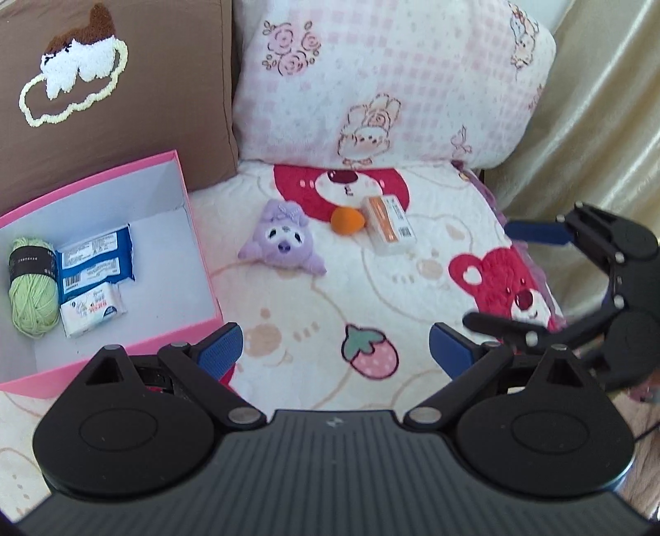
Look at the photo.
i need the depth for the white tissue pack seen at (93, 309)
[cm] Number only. 27.8
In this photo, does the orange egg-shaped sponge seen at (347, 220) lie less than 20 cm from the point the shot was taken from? nope
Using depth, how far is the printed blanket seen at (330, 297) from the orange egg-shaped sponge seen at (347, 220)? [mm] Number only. 106
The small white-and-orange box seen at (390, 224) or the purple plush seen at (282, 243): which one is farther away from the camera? small white-and-orange box
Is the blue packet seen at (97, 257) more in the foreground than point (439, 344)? nope
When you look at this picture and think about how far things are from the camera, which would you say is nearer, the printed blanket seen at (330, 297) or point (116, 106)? point (116, 106)
